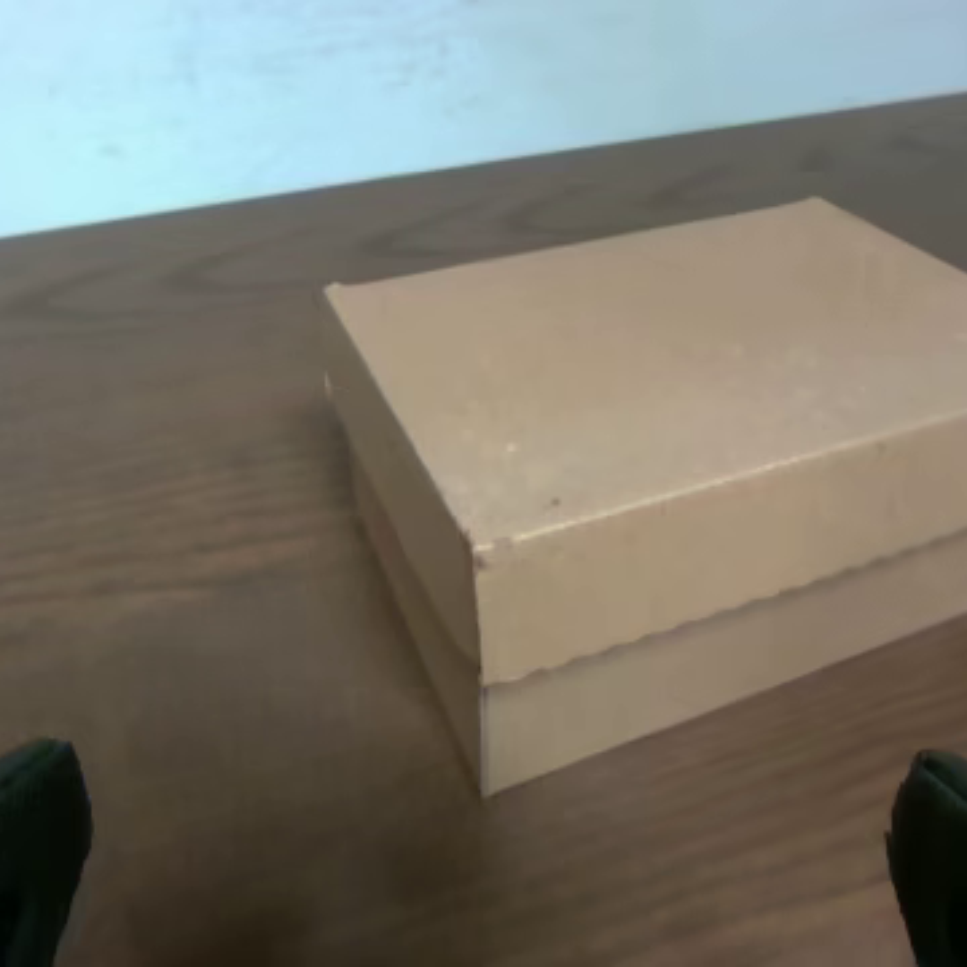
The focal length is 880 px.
Query: For the box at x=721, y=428, what's the left/right correction for the gripper (cm)?
Result: right by 6.0
Query: Compute the distance along the gripper's forward axis from the finger tips to the box. (in cm) Leave out the unit.
Result: 13.4
